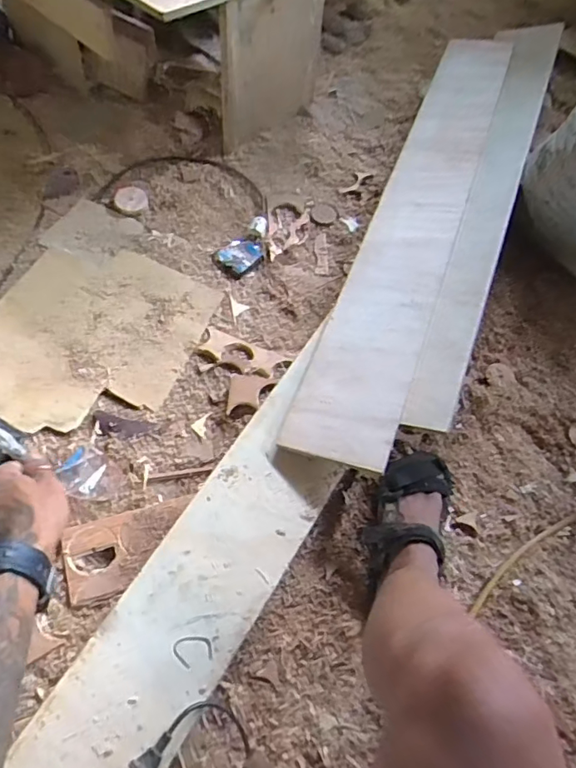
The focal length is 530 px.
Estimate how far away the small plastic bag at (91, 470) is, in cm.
77.2
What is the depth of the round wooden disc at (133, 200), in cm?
107.2
